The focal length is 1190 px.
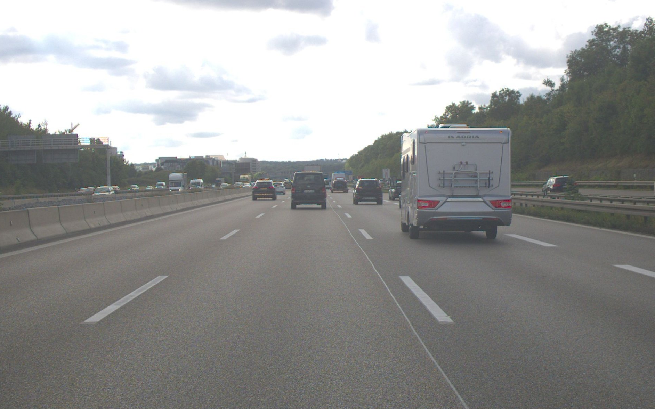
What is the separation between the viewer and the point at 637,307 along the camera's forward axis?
45.8ft

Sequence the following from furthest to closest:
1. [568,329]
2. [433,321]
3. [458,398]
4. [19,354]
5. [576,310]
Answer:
[576,310]
[433,321]
[568,329]
[19,354]
[458,398]

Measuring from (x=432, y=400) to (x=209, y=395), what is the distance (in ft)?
5.07

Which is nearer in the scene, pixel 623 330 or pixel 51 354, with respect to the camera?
pixel 51 354

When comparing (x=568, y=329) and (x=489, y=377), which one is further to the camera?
(x=568, y=329)

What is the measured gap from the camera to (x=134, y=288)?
1626 cm

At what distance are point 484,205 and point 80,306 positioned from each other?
47.5ft

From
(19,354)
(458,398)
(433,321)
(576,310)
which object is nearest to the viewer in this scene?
(458,398)

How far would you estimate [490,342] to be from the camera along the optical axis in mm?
11035

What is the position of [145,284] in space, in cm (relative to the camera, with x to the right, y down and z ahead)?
(-260, 112, 1695)

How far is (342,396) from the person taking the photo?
325 inches

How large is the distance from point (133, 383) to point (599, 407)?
338 centimetres

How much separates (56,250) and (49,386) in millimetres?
16709

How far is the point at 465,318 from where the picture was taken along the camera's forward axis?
12.8 meters

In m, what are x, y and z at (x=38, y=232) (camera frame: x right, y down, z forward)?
(-7.00, 0.67, 28.80)

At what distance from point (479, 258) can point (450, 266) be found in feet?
6.85

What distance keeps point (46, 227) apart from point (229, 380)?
21866 mm

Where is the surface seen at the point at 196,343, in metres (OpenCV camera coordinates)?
(-1.21, 1.27, 10.98)

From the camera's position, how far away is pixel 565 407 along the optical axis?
7900 mm

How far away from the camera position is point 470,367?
9560mm

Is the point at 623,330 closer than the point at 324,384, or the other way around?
the point at 324,384

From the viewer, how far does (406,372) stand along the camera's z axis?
9.36 meters

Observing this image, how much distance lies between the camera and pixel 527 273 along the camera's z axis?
18574 millimetres
